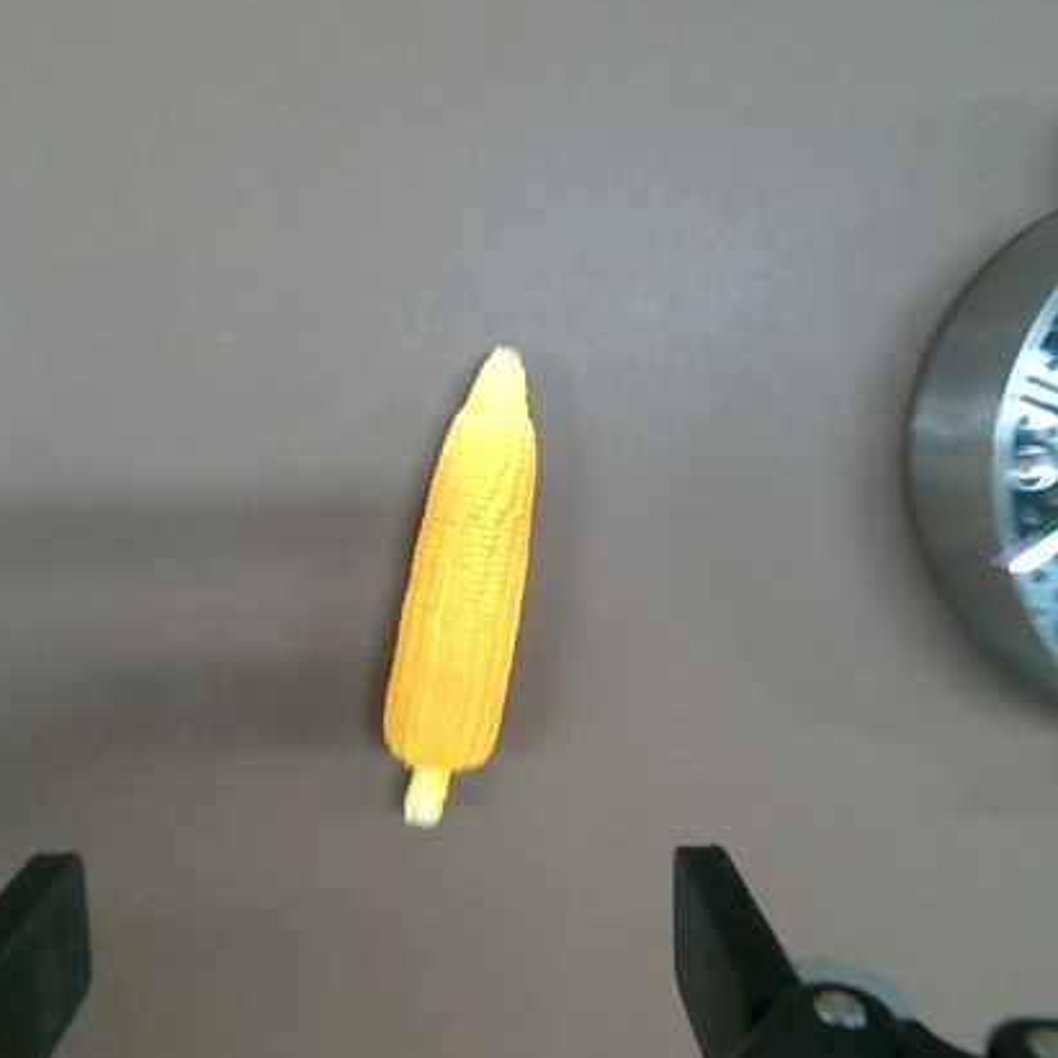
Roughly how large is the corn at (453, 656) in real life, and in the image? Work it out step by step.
Actual size: about 20.9 cm
Edges: (422, 828), (511, 347)
Size in the image = sqrt((511 - 422)^2 + (828 - 347)^2) = 489 px
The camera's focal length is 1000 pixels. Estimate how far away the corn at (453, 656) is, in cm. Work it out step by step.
Distance from the camera = focal length * actual size / size in the image = 1000 * 20.9 / 489 = 42.7 cm
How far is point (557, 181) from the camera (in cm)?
42.8
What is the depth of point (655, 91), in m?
0.423
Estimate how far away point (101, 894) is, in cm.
46.8
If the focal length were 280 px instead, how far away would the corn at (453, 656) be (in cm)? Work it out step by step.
Distance from the camera = focal length * actual size / size in the image = 280 * 20.9 / 489 = 12.0 cm
